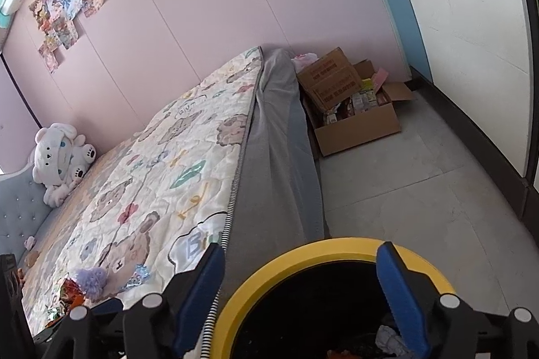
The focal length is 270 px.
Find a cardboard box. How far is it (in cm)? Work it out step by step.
Position in the image: (328, 80)
Edge pixels: (308, 95), (352, 65)
Span in pixels = sqrt((352 - 308)^2 + (95 - 65)^2) = 53 px
Real span ≈ 27.3 cm
Depth = focal length * real span / span in pixels = 270 * 27.3 / 53 = 139.1 cm
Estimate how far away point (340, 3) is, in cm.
128.9
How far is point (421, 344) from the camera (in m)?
0.068
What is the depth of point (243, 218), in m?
0.441
